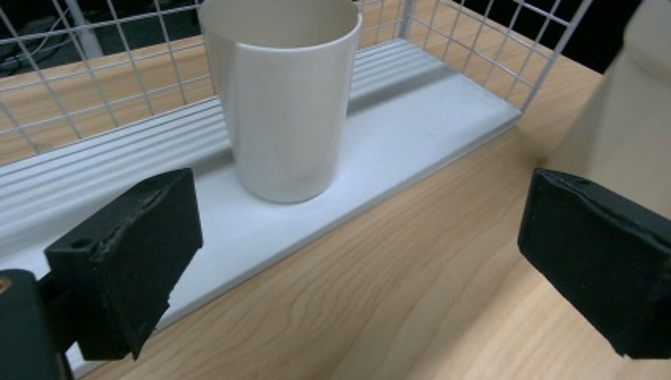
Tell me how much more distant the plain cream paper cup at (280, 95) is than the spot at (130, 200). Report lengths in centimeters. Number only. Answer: 7.9
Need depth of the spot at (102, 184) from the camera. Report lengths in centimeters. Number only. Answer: 21.8
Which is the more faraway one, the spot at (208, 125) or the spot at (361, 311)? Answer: spot at (208, 125)
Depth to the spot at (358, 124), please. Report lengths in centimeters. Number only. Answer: 27.3
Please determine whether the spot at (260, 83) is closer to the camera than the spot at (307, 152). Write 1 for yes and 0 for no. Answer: 1
